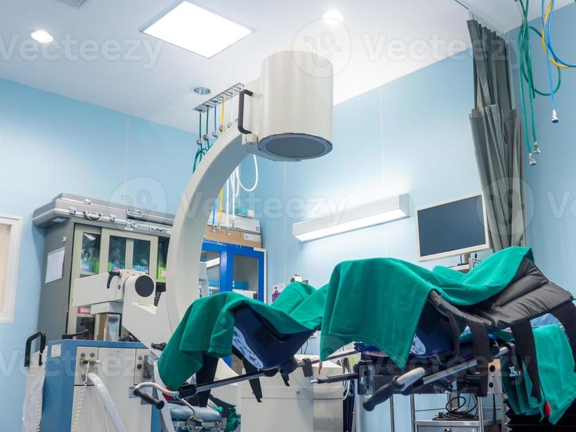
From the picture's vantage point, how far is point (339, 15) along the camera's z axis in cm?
478

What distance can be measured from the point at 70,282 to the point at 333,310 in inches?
167

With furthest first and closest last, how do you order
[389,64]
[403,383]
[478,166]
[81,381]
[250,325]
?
[389,64], [478,166], [81,381], [250,325], [403,383]

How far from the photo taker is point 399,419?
4960 millimetres

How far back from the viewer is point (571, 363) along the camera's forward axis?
5.38 ft

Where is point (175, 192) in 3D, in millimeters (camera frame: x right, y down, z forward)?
(-1136, -239, 6641)

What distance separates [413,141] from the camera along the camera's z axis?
5396mm

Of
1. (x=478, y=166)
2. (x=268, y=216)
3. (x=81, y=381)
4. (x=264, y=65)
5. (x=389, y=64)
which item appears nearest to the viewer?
(x=264, y=65)

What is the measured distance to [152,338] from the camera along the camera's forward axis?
2.99 m

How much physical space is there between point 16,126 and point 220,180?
377cm

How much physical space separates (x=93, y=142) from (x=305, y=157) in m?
4.24

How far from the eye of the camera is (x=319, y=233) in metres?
6.08

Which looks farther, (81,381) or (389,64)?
(389,64)

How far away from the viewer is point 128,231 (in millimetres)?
5818

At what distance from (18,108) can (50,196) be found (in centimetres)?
81

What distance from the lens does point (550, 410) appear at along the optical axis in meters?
1.57

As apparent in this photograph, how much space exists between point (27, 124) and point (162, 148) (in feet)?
4.20

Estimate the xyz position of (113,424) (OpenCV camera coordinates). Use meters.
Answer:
(-0.84, 1.02, 3.18)

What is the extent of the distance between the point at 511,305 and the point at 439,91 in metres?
4.04

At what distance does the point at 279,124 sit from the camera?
2286mm

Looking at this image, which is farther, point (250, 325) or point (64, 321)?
point (64, 321)

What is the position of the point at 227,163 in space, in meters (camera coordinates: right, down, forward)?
(-0.24, -0.22, 2.64)

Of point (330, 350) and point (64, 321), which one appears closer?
point (330, 350)
